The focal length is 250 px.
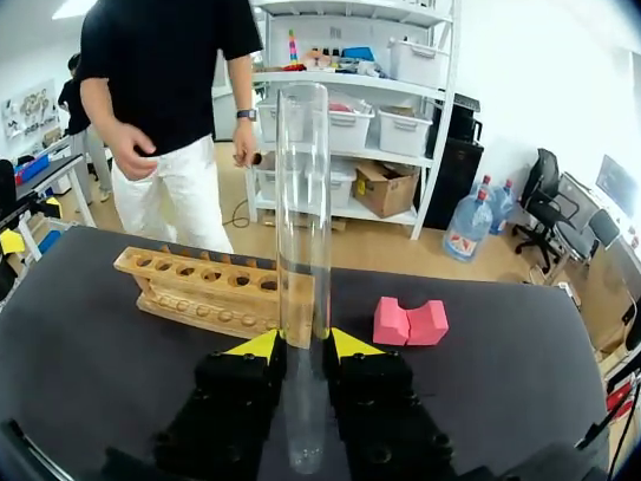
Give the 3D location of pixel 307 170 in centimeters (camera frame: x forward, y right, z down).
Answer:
(9.6, -0.5, -2.8)

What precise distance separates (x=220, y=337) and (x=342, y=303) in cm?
15.8

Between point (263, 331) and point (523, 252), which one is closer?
point (263, 331)

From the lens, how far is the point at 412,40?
1.21 m

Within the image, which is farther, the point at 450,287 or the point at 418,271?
the point at 418,271

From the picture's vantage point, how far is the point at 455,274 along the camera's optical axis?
141.9 cm

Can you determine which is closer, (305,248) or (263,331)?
(305,248)

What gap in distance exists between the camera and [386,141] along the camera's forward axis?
1.27 metres

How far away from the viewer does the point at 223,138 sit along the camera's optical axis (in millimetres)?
3241

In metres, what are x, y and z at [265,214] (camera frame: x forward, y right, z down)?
(1.748, -0.395, -0.186)

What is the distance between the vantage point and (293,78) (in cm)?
111.8

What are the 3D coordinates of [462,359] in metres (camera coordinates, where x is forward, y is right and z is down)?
(0.246, 0.176, 0.147)

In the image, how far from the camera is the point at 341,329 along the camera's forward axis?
0.928 ft

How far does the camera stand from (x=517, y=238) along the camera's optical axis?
1.77 meters

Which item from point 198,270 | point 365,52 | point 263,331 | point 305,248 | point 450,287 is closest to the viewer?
point 305,248

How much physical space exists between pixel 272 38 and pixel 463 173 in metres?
1.61

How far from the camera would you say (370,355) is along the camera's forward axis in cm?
8.2

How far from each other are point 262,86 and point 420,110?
3.744ft

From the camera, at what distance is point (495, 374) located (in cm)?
22.4

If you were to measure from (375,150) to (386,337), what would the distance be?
1222 millimetres

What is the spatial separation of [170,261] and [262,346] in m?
0.21

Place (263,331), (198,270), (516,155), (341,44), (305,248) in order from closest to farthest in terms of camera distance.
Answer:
(305,248) → (198,270) → (263,331) → (341,44) → (516,155)

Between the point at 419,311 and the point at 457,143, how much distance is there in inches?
58.71
